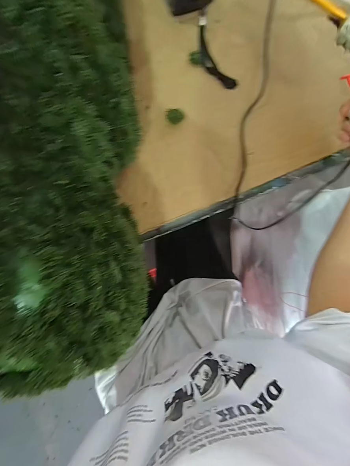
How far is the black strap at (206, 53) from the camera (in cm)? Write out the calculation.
Endpoints: (199, 16), (234, 89)
Real size ≈ 12.9 cm
Size in pixels = √((234 - 199)² + (89 - 16)²) = 81 px
Focal length ≈ 220 px
Distance from the camera = focal length · real size / size in pixels = 220 · 12.9 / 81 = 35.0 cm
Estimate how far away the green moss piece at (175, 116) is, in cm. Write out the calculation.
Endpoints: (165, 115), (185, 115)
Real size ≈ 3.1 cm
Size in pixels = 185 - 165 = 20 px
Distance from the camera = focal length · real size / size in pixels = 220 · 3.1 / 20 = 34.1 cm
